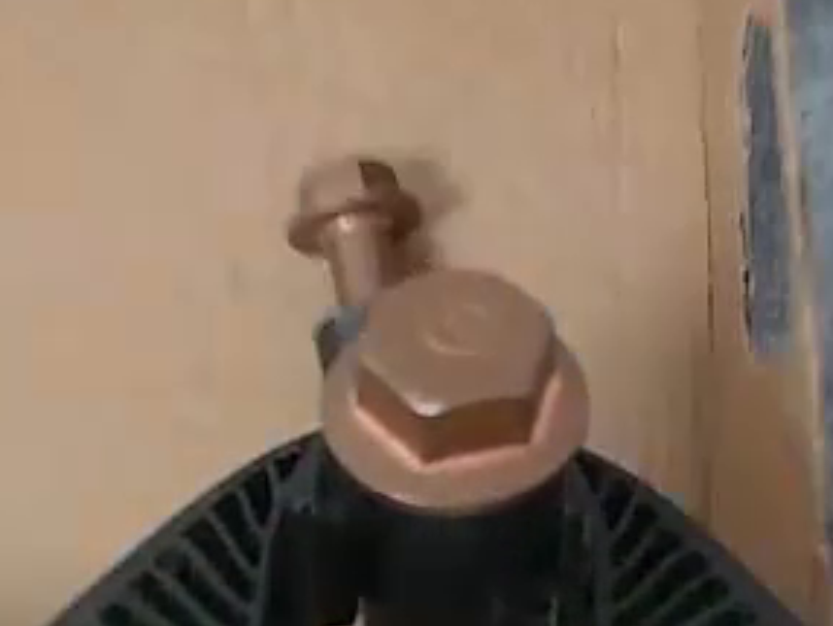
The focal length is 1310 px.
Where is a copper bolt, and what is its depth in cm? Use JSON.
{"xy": [359, 214], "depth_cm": 19.6}
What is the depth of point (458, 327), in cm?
11.1
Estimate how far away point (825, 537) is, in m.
0.133
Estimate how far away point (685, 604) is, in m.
0.105
